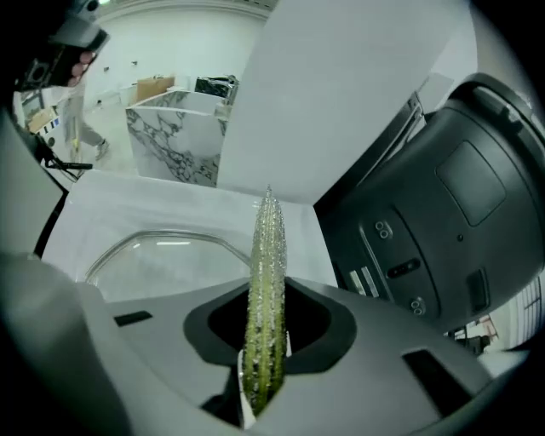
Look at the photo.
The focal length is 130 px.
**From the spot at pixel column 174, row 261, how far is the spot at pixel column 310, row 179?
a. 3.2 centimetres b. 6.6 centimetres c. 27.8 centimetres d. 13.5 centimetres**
c

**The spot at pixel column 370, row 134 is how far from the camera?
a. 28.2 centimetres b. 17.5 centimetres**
b

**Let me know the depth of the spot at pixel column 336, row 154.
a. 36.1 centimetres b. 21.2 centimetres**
b

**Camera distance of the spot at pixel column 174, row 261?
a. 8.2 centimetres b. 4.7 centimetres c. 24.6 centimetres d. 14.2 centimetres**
d

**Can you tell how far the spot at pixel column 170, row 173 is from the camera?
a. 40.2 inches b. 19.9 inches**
b

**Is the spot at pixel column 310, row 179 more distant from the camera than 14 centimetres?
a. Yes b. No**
a

